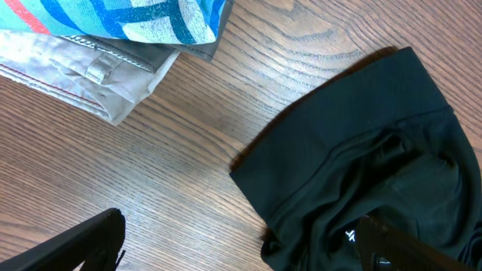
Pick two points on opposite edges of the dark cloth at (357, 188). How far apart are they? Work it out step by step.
Real size: about 18.1 cm
Endpoints: (272, 230), (465, 136)
Size in pixels = sqrt((465 - 272)^2 + (230 - 136)^2) = 215 px
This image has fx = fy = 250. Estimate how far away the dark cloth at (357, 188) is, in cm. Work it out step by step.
Depth = focal length * real size / size in pixels = 250 * 18.1 / 215 = 21.0 cm
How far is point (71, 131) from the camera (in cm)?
20.1
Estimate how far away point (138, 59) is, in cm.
14.8
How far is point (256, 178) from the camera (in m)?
0.21
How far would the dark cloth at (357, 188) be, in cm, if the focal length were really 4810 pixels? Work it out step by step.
Depth = focal length * real size / size in pixels = 4810 * 18.1 / 215 = 404.9 cm
